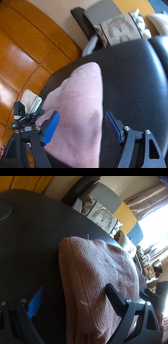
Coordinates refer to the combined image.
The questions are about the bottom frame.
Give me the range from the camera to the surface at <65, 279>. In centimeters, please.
11.1
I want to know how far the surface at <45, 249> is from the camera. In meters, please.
0.132
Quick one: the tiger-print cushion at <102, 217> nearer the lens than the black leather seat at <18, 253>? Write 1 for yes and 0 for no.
0
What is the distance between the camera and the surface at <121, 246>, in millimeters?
959
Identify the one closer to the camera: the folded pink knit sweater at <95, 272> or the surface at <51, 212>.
folded pink knit sweater at <95, 272>
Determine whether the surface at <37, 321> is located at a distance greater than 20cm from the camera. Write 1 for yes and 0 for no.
0
